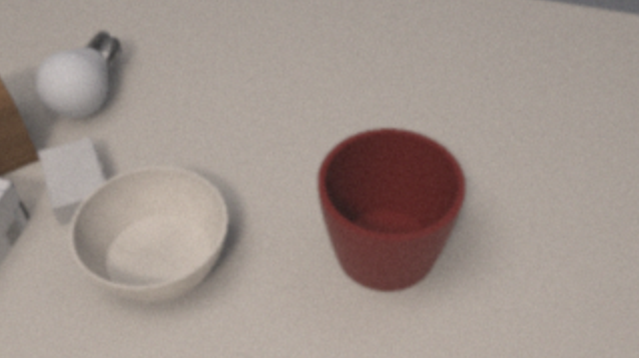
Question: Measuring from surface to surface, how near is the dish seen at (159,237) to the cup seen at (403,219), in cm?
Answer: 4.4 centimetres

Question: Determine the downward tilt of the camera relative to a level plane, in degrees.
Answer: 49 degrees

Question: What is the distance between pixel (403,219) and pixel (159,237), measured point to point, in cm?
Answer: 12.0 centimetres

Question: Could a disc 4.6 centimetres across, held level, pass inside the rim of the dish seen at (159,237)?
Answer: yes

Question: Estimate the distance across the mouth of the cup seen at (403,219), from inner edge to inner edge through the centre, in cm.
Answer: 5.9 centimetres

